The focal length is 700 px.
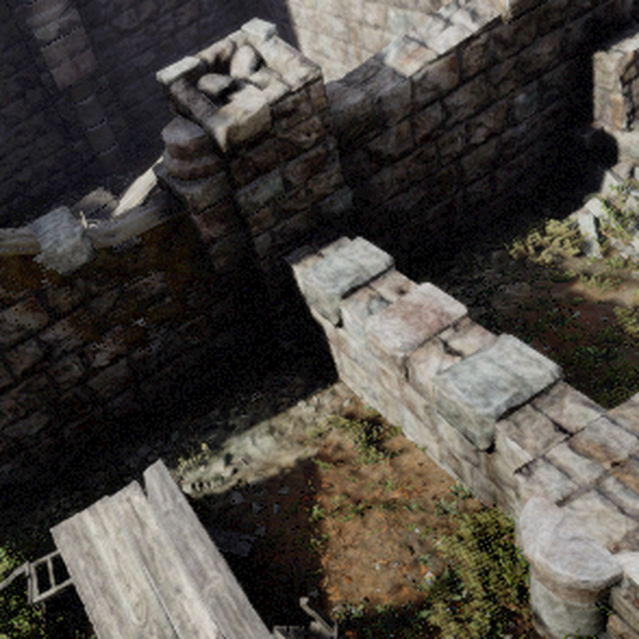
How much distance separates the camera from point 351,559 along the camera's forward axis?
6.93 metres

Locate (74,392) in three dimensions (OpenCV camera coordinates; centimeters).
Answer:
(-307, 92, 822)

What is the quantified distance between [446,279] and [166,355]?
4043 millimetres

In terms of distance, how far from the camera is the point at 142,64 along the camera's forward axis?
53.2 feet

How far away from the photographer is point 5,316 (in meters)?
7.24

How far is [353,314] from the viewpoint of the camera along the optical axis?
7459 mm

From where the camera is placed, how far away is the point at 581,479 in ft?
18.1

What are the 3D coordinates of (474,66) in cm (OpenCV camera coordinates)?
(176, -301, 927)

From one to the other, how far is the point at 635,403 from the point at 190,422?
520 centimetres

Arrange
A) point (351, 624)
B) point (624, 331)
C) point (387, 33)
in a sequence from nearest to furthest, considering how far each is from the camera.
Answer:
point (351, 624) → point (624, 331) → point (387, 33)

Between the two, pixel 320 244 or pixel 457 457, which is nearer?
pixel 457 457

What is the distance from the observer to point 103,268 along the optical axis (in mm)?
7644

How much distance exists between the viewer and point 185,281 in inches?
327

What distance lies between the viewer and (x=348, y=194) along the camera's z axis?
8.66 metres

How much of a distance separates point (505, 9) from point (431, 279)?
3.33 meters

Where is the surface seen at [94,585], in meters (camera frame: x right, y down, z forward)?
(-2.27, 2.70, 6.52)

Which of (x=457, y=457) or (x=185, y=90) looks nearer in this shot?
(x=457, y=457)

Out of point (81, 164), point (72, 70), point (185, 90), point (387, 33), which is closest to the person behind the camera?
point (185, 90)

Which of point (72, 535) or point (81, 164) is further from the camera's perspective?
point (81, 164)

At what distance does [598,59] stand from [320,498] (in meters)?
6.77

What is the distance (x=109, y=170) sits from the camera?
16344 millimetres

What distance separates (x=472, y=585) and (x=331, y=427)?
8.63ft

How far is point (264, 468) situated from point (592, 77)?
676 cm
